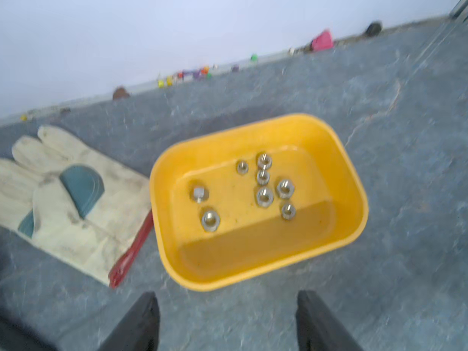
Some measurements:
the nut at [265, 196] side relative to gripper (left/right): right
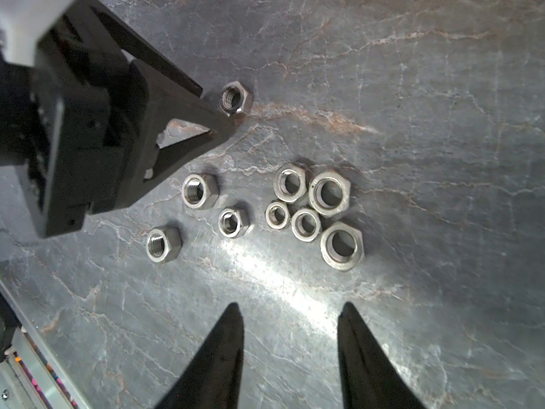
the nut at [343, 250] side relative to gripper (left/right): right
